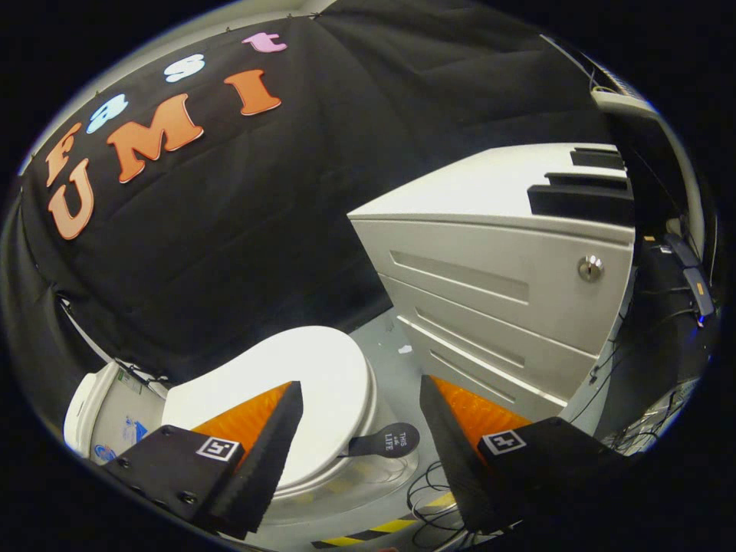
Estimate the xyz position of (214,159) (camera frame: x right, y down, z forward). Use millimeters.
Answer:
(-575, -519, 723)

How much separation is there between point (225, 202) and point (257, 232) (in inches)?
7.65

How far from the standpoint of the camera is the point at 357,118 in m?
0.886

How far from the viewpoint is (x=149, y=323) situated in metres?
0.808

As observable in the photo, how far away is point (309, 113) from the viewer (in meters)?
0.804

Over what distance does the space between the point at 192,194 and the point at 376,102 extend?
0.900 meters

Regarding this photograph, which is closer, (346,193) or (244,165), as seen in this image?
(244,165)

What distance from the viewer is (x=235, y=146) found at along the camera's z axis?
741 millimetres

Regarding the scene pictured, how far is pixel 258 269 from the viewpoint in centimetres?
97.6

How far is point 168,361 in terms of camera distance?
2.976 ft

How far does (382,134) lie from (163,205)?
38.20 inches

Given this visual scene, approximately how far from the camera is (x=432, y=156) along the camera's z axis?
39.66 inches

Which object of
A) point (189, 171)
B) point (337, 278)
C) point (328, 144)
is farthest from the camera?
point (337, 278)

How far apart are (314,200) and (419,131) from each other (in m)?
0.601

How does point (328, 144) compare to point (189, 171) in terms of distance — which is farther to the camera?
point (328, 144)

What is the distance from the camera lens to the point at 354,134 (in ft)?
3.001

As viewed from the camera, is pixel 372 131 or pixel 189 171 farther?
pixel 372 131

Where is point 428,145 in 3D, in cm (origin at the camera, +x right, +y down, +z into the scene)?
(27.7, -68.4, 97.8)

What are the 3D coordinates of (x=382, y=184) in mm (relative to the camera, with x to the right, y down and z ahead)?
(68, -468, 1051)

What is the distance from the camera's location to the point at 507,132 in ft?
2.737

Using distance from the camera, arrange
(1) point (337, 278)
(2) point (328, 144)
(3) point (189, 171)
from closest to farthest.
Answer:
(3) point (189, 171) → (2) point (328, 144) → (1) point (337, 278)

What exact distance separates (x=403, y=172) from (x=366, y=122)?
12.67 inches

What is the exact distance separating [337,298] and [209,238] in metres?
0.666
